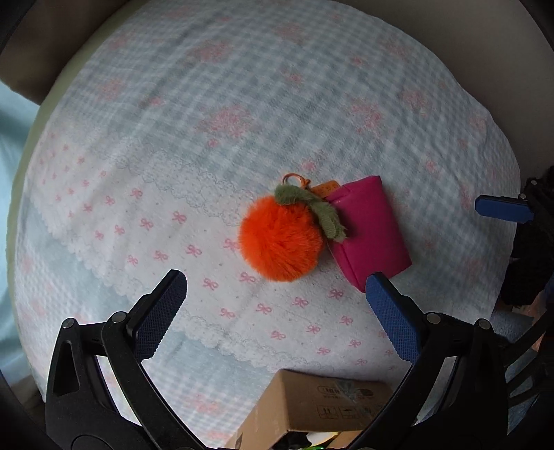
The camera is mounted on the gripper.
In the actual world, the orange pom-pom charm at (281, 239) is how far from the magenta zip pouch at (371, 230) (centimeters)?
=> Looks like 8.1 cm.
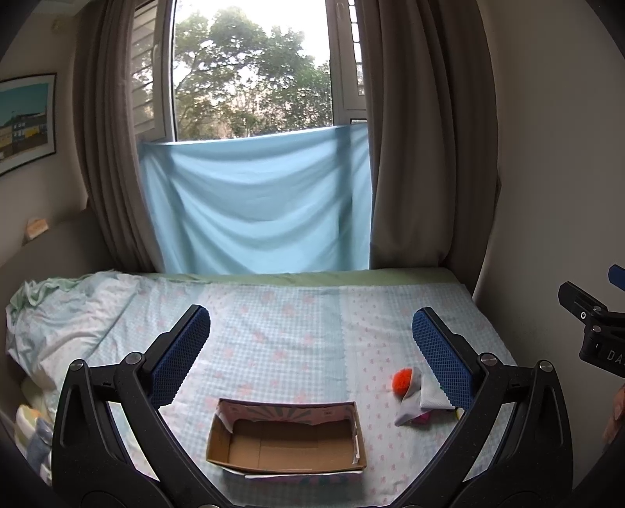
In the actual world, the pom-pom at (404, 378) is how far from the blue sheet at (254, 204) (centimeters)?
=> Looks like 100.8 cm.
